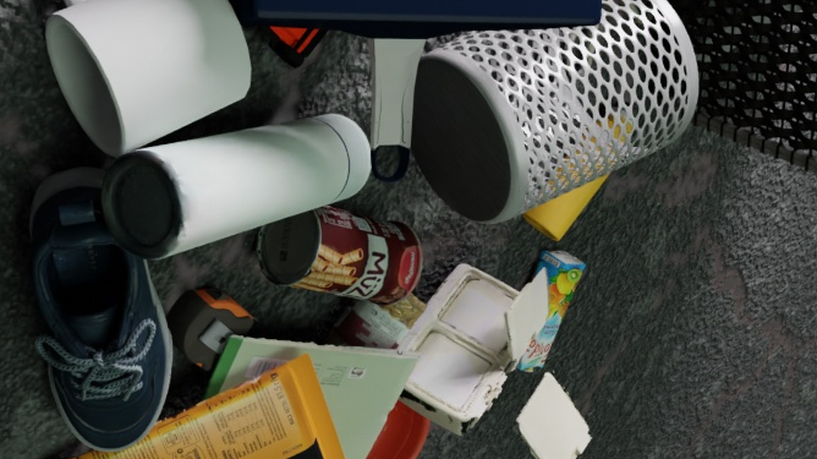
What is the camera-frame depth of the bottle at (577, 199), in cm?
107.0
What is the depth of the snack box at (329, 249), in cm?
88.9
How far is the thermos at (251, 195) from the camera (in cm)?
74.8
